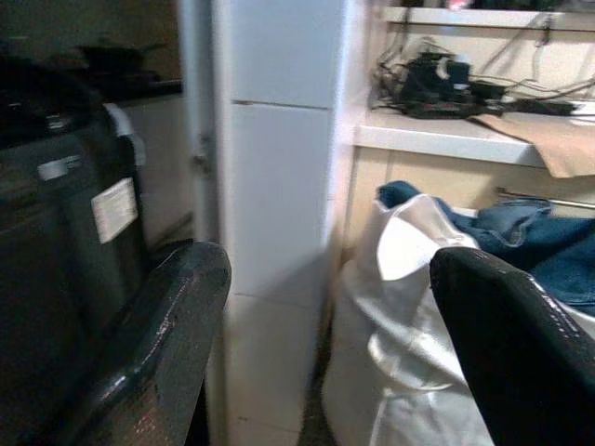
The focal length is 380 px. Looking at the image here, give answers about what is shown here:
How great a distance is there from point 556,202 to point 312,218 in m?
0.459

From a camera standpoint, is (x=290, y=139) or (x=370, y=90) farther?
(x=370, y=90)

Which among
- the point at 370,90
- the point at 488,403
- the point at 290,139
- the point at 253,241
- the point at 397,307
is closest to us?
the point at 488,403

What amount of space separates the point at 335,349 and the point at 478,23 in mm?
909

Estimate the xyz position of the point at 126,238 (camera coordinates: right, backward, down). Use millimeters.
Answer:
(-180, -390, 16)

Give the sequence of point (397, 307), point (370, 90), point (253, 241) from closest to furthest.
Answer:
point (397, 307) < point (253, 241) < point (370, 90)

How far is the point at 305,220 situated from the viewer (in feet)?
1.642

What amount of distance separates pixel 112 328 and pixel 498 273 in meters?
0.073

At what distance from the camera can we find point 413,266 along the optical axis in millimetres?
373

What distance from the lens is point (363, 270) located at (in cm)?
41.7

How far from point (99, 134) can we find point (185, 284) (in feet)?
1.048

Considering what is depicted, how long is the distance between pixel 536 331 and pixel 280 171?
0.422 metres

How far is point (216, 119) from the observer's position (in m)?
0.441

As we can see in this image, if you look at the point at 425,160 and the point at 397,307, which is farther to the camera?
the point at 425,160

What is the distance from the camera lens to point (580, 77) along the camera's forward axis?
958 mm

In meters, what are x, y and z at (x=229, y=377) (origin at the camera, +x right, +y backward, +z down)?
(-0.131, -0.694, 0.285)

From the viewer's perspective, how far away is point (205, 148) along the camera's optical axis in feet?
1.507

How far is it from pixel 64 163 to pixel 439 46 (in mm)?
987

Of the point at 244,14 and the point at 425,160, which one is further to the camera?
the point at 425,160

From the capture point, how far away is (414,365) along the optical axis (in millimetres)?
380

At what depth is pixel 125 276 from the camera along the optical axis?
0.399 meters

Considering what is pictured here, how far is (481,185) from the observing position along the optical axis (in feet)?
2.194

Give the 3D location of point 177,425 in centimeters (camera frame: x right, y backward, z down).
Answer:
(-2.3, -6.9, 3.7)
